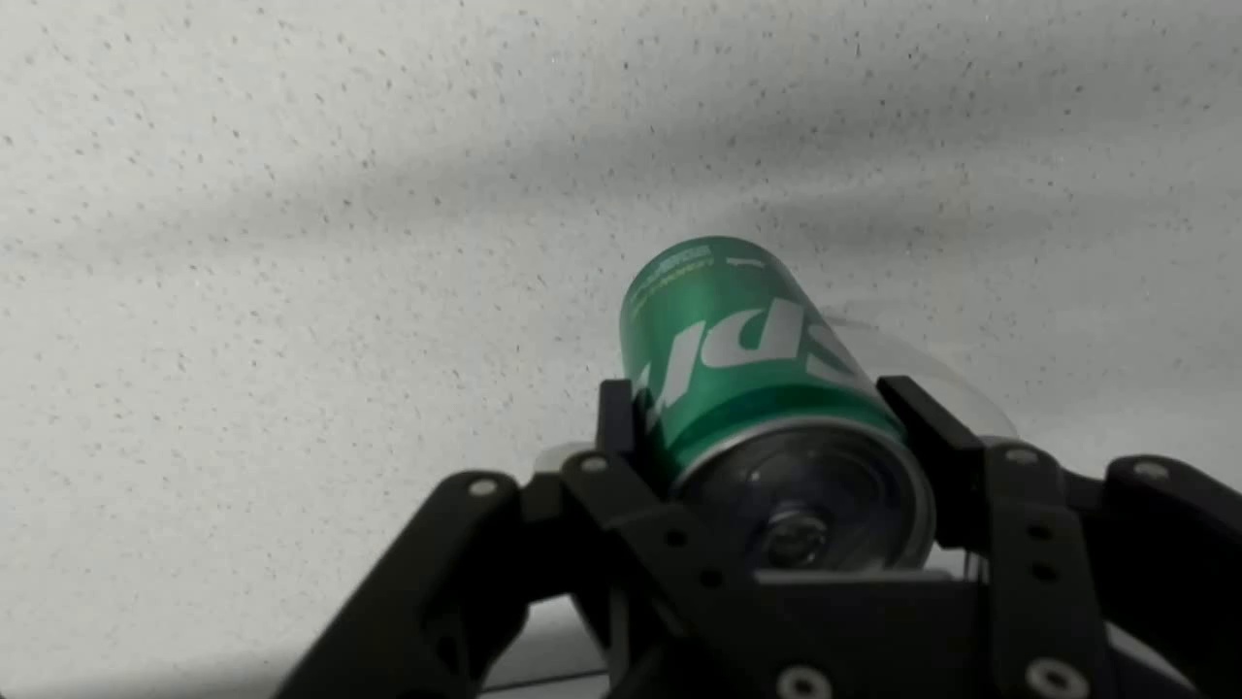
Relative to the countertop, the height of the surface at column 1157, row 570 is 0.244 meters.
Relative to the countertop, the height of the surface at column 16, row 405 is 0.000 meters.
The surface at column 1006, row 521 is 0.248 meters above the countertop.
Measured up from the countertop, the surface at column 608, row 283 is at 0.000 meters.
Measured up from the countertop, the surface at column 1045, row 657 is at 0.272 meters.
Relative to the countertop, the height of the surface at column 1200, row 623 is 0.252 meters.
